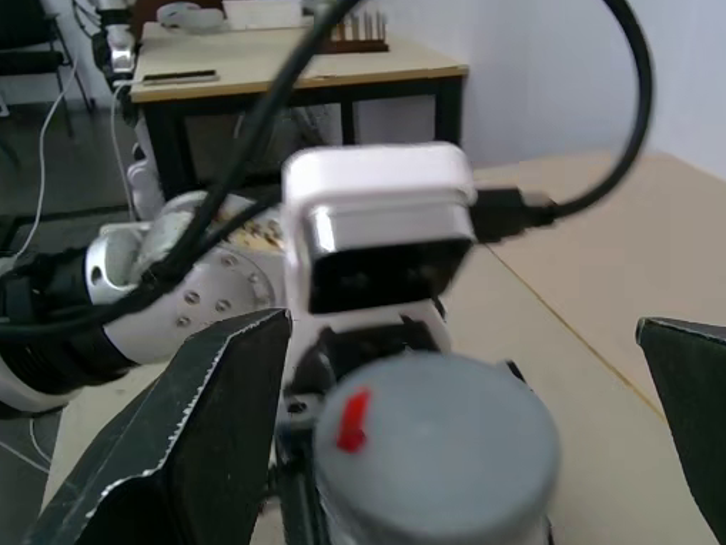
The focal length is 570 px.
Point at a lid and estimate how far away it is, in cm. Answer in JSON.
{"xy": [454, 461], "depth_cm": 10.9}
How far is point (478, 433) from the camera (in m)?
0.115
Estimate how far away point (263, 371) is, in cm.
8.6
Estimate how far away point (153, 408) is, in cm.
6.4
